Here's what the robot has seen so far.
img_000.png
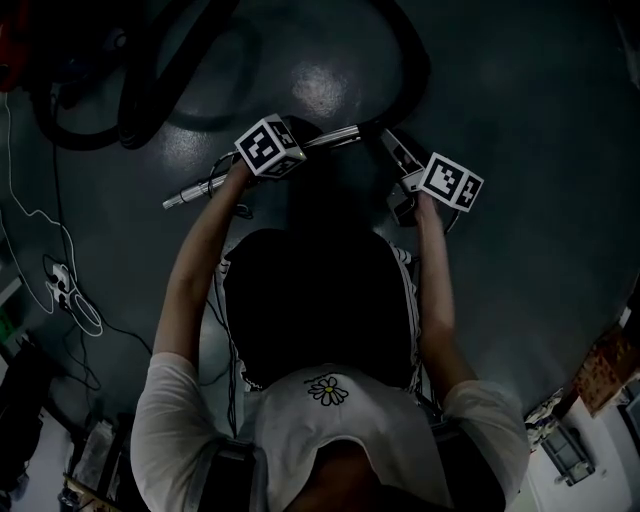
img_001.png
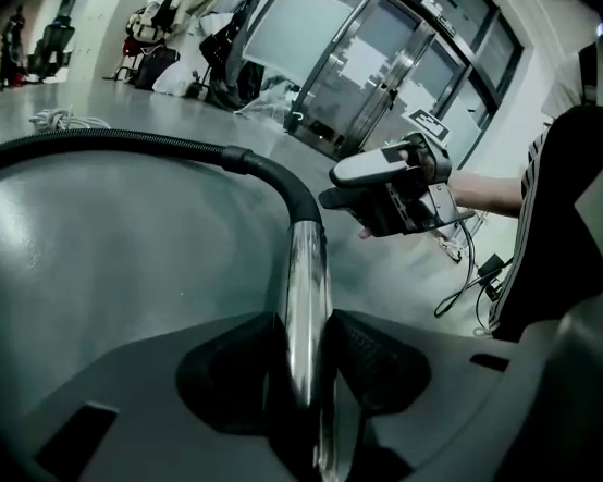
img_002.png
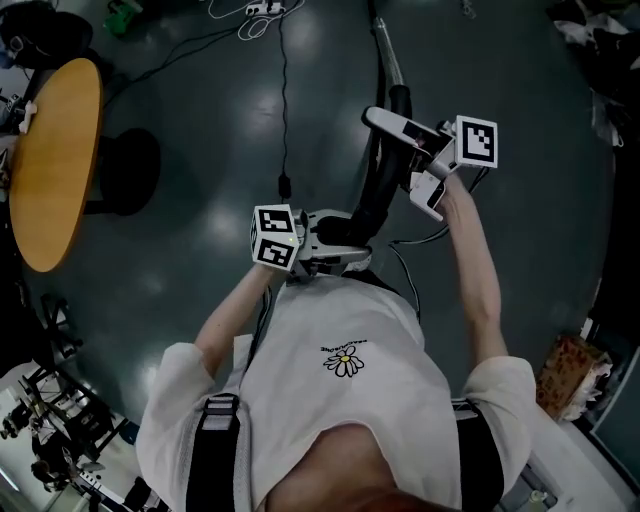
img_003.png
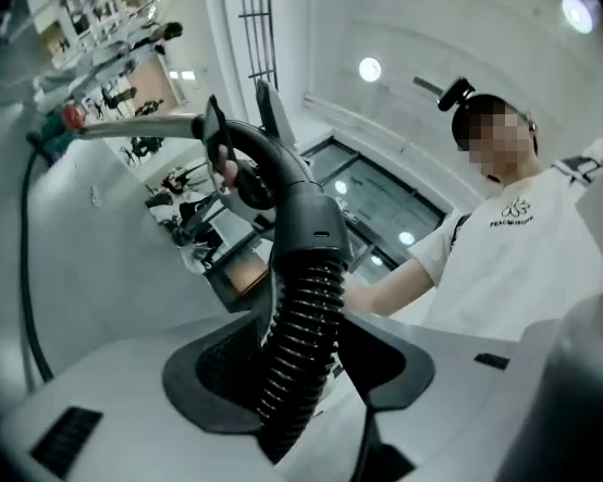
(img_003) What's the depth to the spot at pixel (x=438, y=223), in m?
Along the camera's viewing axis, the spot at pixel (x=438, y=223) is 3.24m out.
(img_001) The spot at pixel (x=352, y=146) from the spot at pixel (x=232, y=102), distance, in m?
A straight line from the spot at pixel (x=352, y=146) to the spot at pixel (x=232, y=102) would be 1.60m long.
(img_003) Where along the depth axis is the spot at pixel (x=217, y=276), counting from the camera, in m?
From where the picture was taken, the spot at pixel (x=217, y=276) is about 2.80m away.
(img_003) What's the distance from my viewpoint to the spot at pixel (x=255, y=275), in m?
The range from the camera to the spot at pixel (x=255, y=275) is 2.80m.
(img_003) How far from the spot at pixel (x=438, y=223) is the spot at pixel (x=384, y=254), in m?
The spot at pixel (x=384, y=254) and the spot at pixel (x=438, y=223) are 1.88m apart.
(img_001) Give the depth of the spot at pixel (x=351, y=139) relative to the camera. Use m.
The spot at pixel (x=351, y=139) is at a depth of 1.97m.
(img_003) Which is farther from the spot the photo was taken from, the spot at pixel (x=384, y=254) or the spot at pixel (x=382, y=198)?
Between the spot at pixel (x=384, y=254) and the spot at pixel (x=382, y=198), the greater distance from the camera belongs to the spot at pixel (x=382, y=198).
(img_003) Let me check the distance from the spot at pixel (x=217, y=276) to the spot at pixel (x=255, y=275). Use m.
The spot at pixel (x=217, y=276) and the spot at pixel (x=255, y=275) are 0.73m apart.
